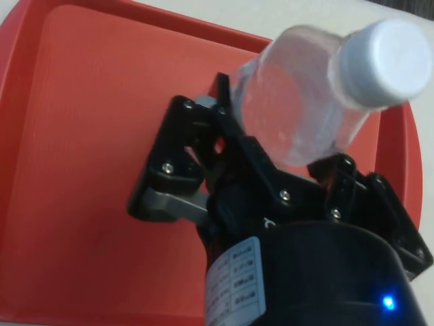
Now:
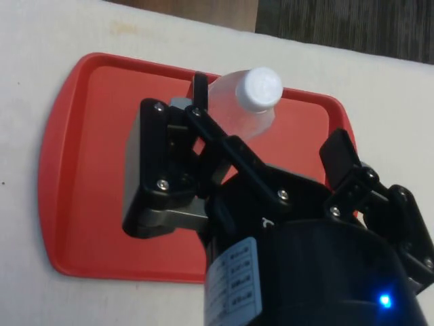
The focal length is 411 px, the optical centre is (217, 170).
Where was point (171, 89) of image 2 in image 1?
[168, 46]
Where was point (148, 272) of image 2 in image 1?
[122, 315]
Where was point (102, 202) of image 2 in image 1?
[56, 209]
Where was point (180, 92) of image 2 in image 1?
[180, 52]
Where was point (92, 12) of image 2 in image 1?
out of view
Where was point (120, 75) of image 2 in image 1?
[92, 20]
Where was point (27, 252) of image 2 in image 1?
out of view
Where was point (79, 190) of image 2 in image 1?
[21, 190]
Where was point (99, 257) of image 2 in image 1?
[49, 291]
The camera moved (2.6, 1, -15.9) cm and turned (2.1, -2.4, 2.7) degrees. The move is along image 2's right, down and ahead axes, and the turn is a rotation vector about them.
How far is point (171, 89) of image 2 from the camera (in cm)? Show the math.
Match in image 1: (168, 46)
Lens distortion: small
Corrected for the turn = (168, 46) rotated by (-2.1, 2.4, -2.7) degrees = (180, 65)
Parallax in y = 65 - 89 = -24 px
Pixels from centre = 65 - 170 = -105 px
Depth = (focal length * move down - pixels from centre * move ahead) / parallax = (411 * 1 - (-105) * (-15.9)) / (-24) = (411 - 1669.5) / (-24) = -1258.5 / (-24) = 52.4 cm
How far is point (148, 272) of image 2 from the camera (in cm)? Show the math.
Match in image 1: (122, 315)
Lens distortion: small
Corrected for the turn = (122, 315) rotated by (-2.1, 2.4, -2.7) degrees = (146, 335)
Parallax in y = 335 - 272 = 63 px
Pixels from centre = 335 - 170 = 165 px
Depth = (focal length * move down - pixels from centre * move ahead) / parallax = (411 * 1 - 165 * (-15.9)) / 63 = (411 - (-2623.5)) / 63 = 3034.5 / 63 = 48.2 cm
